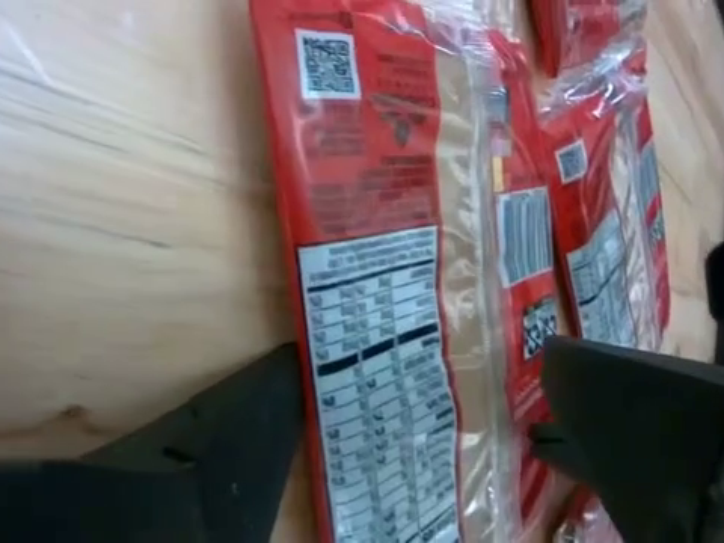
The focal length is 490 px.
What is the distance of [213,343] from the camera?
0.284 ft

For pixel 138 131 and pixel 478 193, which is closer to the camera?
pixel 138 131

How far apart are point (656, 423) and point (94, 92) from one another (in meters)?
0.10

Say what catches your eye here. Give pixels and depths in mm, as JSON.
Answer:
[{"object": "face-down packet", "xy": [400, 302], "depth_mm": 116}]

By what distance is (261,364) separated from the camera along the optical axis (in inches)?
3.48

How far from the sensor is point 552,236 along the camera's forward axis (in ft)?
0.57

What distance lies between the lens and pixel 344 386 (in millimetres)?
104

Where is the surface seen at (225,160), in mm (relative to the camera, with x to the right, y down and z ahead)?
(-24, -19, 86)

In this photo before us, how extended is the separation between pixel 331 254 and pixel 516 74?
9.9 centimetres

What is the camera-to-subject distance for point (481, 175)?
139 millimetres

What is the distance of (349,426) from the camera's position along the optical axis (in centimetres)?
10.6

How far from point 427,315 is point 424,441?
3.2cm

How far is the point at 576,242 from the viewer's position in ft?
0.61

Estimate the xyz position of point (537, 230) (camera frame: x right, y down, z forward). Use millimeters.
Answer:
(60, -14, 165)

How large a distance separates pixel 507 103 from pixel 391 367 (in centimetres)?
9.2

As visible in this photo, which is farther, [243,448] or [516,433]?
[516,433]

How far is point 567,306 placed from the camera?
0.608 ft

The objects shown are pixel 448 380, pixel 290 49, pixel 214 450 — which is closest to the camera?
pixel 214 450
